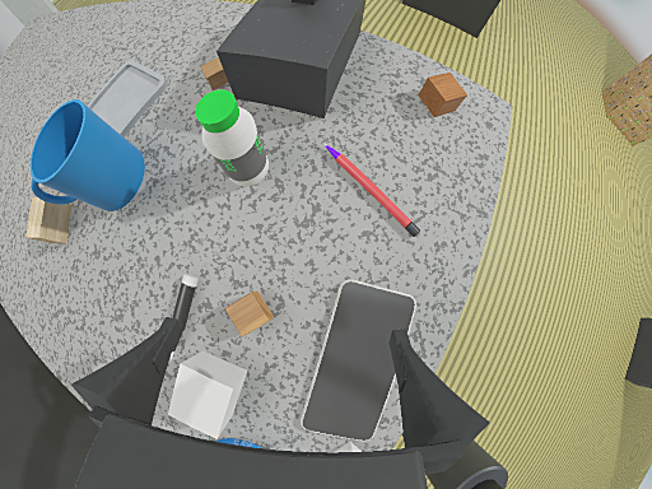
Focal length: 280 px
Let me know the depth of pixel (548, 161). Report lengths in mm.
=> It's about 1068 millimetres away.
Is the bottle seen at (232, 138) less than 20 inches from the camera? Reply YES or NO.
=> YES
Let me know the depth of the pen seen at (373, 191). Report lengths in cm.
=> Somewhere near 26.6 centimetres.
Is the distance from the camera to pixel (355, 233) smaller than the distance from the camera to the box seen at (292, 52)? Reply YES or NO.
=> NO
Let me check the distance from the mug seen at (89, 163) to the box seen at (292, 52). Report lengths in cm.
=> My estimate is 20.8 centimetres.
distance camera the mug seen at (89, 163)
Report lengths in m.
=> About 0.181 metres from the camera.
